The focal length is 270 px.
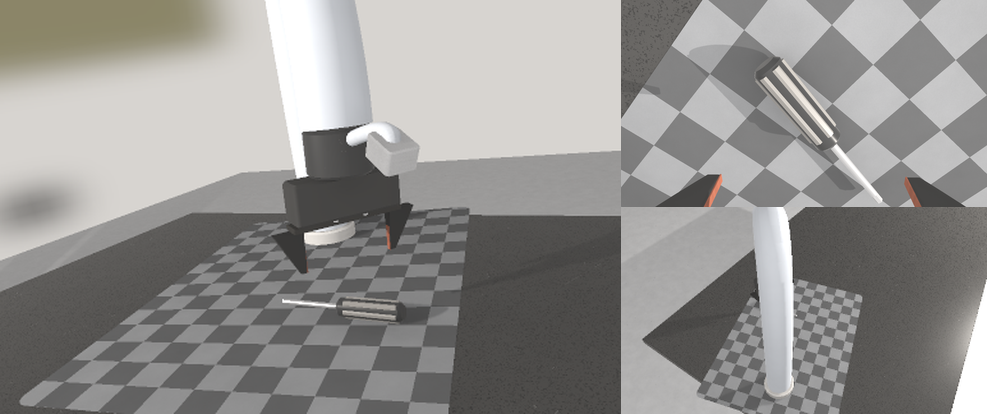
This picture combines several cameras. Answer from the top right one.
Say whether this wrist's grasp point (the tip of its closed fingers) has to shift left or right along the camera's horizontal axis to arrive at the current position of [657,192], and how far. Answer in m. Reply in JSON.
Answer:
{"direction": "left", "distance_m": 0.133}

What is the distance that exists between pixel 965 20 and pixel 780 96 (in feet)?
0.421

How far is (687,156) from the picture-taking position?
21.6 cm

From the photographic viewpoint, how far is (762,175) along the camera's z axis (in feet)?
0.740

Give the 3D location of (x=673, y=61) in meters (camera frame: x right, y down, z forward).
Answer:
(-0.089, -0.028, 0.181)

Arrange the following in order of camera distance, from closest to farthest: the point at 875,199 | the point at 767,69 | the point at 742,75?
the point at 767,69 < the point at 742,75 < the point at 875,199

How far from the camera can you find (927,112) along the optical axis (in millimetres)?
201

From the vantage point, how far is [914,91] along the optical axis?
193 millimetres

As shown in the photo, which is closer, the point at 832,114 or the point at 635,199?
the point at 832,114

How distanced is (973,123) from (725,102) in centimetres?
18.9

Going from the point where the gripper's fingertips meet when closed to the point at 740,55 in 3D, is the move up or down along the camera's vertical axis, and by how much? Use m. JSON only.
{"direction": "up", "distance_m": 0.073}

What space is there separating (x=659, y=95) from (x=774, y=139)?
90 millimetres

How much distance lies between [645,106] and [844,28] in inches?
6.04

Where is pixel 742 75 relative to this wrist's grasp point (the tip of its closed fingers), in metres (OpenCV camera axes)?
(-0.047, -0.060, 0.043)

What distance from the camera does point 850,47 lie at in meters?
0.178

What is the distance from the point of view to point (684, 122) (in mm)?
202

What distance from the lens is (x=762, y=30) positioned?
172mm

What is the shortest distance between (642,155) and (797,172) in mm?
127

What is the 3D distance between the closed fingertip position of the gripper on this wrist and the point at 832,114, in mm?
68

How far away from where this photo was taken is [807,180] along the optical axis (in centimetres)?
22.9

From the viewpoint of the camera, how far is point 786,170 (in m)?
0.223

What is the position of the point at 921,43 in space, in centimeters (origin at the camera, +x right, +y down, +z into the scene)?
(7.8, -4.0, 17.7)

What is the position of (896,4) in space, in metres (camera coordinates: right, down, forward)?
(0.058, -0.062, 0.166)

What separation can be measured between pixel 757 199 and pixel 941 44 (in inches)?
7.57

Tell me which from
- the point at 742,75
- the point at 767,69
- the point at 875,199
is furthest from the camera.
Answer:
the point at 875,199
